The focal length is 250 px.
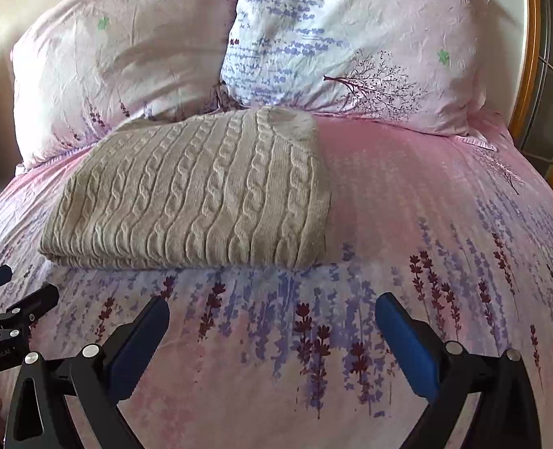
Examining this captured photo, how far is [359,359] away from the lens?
0.404ft

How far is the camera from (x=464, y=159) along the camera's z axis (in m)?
0.276

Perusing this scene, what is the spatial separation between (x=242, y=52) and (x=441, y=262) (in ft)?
1.124

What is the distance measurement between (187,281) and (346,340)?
114mm

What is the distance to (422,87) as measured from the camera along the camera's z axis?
0.262 m

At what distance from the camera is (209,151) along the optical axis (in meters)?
0.193

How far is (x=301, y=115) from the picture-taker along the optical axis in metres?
0.246

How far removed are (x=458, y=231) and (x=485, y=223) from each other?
51 mm

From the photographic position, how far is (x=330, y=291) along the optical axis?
15.7 cm

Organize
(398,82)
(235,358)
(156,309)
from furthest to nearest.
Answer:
(398,82)
(235,358)
(156,309)

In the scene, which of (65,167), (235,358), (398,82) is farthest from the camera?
(65,167)

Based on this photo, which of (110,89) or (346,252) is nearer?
(346,252)

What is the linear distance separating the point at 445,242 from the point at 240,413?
202mm

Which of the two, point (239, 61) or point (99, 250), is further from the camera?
point (239, 61)

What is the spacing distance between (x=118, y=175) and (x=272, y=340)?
6.99 inches

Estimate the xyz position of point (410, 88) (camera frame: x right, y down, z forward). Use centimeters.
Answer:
(18.4, -18.7, 26.7)

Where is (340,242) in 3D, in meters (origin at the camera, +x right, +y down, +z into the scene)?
(0.049, 0.014, 0.185)

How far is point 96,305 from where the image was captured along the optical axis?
14.7 cm

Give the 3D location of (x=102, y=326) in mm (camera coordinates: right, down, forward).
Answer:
(-124, 73, 135)

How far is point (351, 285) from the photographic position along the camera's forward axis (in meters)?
0.159

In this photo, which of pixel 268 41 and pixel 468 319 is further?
pixel 268 41

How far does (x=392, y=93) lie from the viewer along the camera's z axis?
0.916 ft

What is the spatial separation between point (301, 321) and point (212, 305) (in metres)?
0.059
